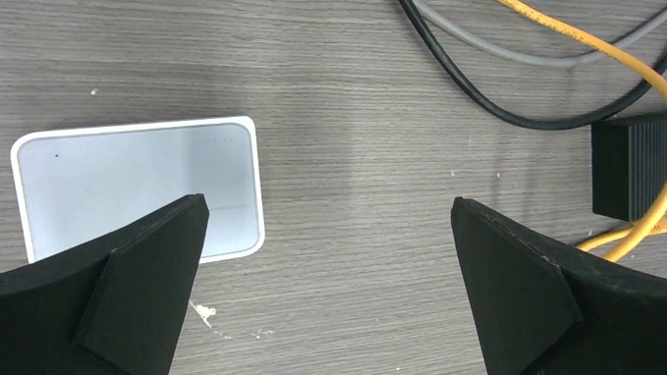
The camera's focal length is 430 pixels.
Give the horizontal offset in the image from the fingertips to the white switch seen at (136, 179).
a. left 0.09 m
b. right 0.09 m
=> a
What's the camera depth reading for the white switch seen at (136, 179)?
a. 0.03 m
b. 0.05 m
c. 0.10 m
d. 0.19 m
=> d
